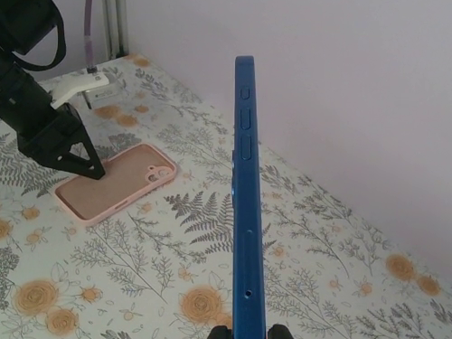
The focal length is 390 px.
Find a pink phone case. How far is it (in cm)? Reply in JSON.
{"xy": [140, 168], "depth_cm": 54.2}
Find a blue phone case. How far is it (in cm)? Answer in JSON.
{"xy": [249, 325], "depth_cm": 8.6}
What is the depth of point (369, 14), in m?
0.42
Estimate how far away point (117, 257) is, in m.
0.45
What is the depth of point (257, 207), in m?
0.10
